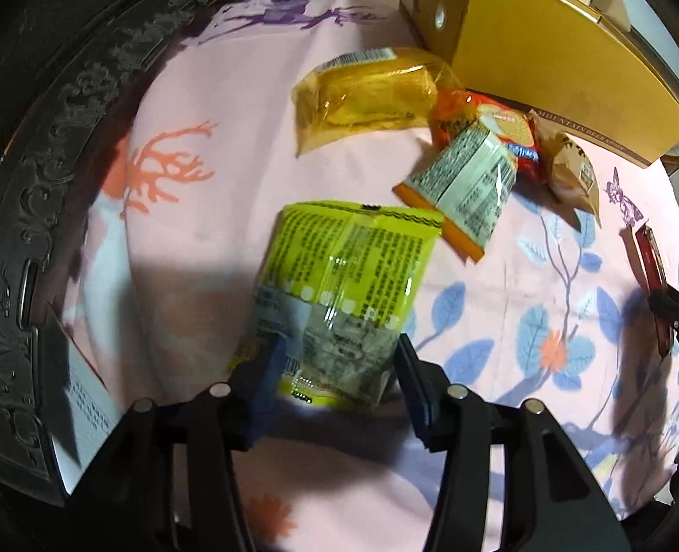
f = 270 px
(1) What distance separates the spot at (265, 481) from the camera? Round it.
Solution: about 0.11 metres
(2) Is the spot at (538, 236) at less than 0.2 metres from the camera? True or false?
Solution: true
(3) So how far away from us is the spot at (280, 84) in this picture? Round it.
Solution: about 0.18 metres
(4) The spot at (348, 458): less than 0.05 metres from camera? True or false?
Solution: false
(5) Estimate the distance between the camera and the spot at (371, 126). Round it.
Solution: about 0.16 metres
(6) How far is the spot at (446, 327) away from the spot at (214, 355)? Round it.
Solution: about 0.12 metres
